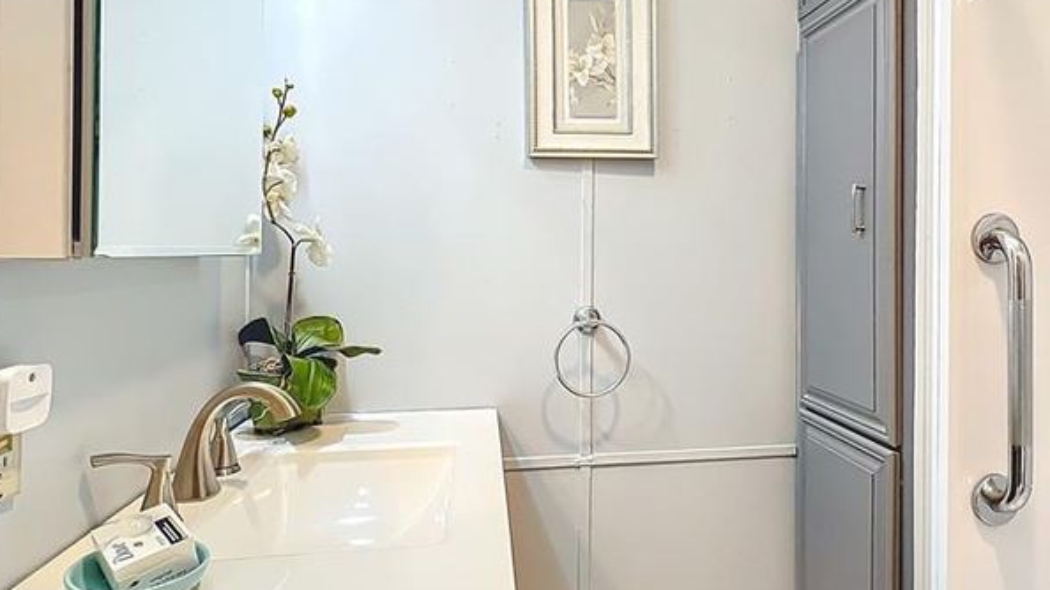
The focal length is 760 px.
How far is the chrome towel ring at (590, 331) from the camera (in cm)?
173.1
